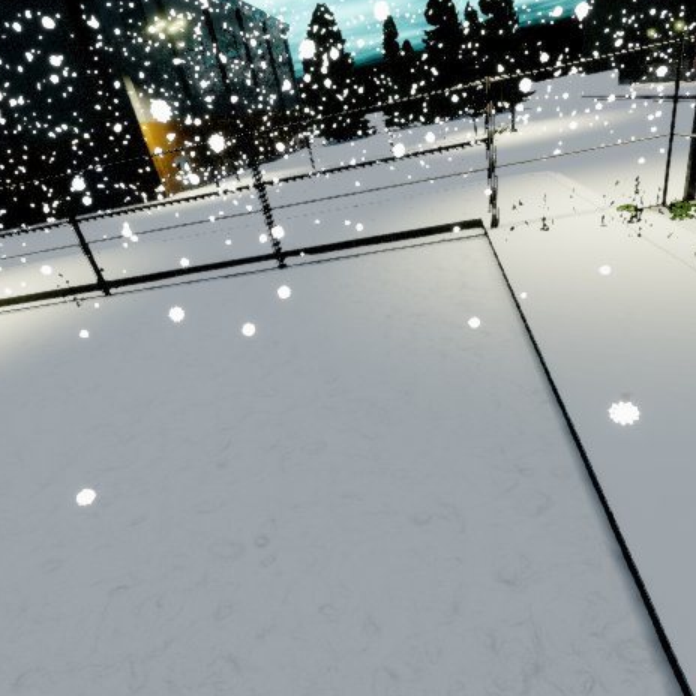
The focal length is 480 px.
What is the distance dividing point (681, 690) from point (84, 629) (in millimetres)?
4027

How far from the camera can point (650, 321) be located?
5.77m

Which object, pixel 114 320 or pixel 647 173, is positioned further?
pixel 647 173

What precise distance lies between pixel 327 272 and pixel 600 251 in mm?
5634

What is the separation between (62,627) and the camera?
144 inches

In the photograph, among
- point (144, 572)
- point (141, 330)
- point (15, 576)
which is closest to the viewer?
point (144, 572)

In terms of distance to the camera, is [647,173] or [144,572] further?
[647,173]

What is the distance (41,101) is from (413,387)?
135ft

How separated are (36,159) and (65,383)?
3730 cm

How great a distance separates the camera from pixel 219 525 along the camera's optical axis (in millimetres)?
4325

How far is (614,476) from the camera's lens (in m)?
3.66

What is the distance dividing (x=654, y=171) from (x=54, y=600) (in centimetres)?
1700

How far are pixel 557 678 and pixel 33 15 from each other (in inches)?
1734

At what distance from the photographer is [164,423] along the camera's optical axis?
20.7ft

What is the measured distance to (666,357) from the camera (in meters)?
5.00

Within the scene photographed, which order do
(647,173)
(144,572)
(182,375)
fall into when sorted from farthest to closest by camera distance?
(647,173)
(182,375)
(144,572)

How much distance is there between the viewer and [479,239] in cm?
1112

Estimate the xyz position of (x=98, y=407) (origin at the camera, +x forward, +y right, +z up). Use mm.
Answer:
(7197, -3677, -905)

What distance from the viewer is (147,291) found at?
1302cm

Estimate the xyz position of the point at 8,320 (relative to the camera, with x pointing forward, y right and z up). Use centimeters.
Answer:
(1333, -907, 68)

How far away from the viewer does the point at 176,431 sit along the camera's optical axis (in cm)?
606

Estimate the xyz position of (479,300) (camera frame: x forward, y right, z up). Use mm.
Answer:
(7864, 2162, 745)

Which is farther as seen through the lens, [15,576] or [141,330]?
[141,330]
